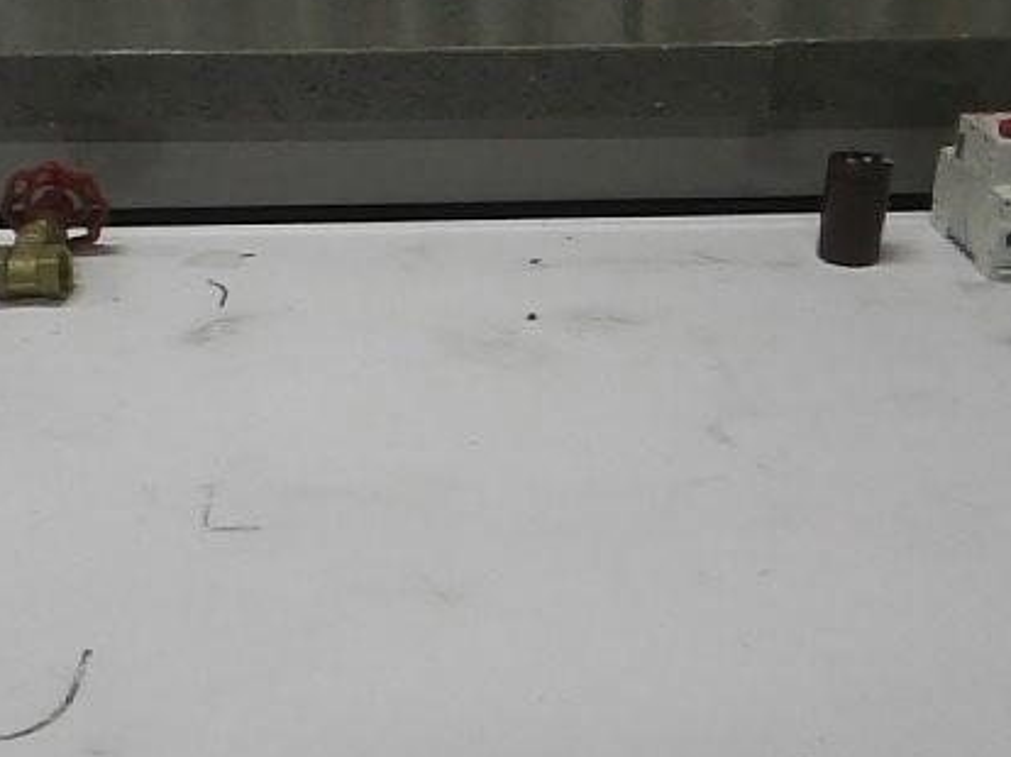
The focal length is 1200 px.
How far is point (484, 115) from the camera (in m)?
0.631
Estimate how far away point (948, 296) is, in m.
0.564
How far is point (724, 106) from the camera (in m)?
0.625
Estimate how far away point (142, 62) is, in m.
0.617
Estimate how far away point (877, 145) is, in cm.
65.6
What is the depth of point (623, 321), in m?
0.546
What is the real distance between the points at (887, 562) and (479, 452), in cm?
14.6
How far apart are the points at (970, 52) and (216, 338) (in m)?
0.409
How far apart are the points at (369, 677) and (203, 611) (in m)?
0.060
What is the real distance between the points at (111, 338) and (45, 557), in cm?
16.3
